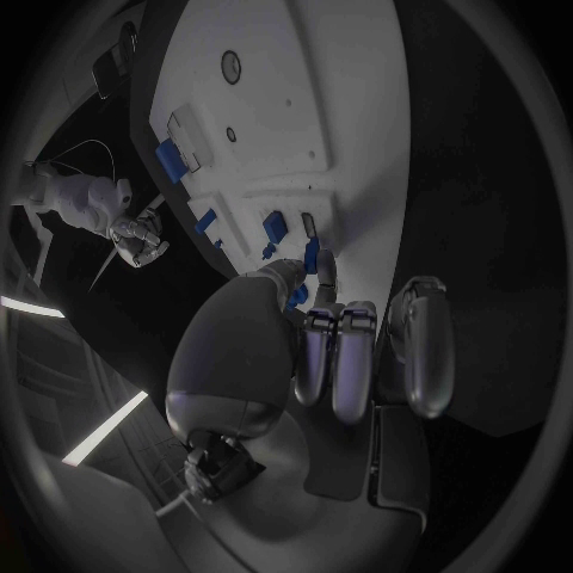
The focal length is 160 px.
If I'm looking through this camera, how far away is the spot at pixel column 339, row 272, in metres?
0.172 meters
distance camera the spot at pixel column 172, row 198
In metres, please.
0.429 meters
Tell me how far it is between the spot at pixel column 179, row 186 and the spot at pixel column 172, row 198. In metres, please.
0.163 meters
does the spot at pixel column 236, row 139 sit further than 0.2 meters away from the lens
Write 1 for yes and 0 for no.
0
Between the spot at pixel column 236, row 139 and the spot at pixel column 233, row 131, how far is it, in metres?
0.007 meters
Give me the range from the camera to the spot at pixel column 222, row 221. In metres, please.
0.244 meters
Which is nearest the camera out of the spot at pixel column 179, row 186 and the spot at pixel column 340, row 235?
The spot at pixel column 340, row 235
The spot at pixel column 233, row 131 — depth, in metres?
0.114 meters
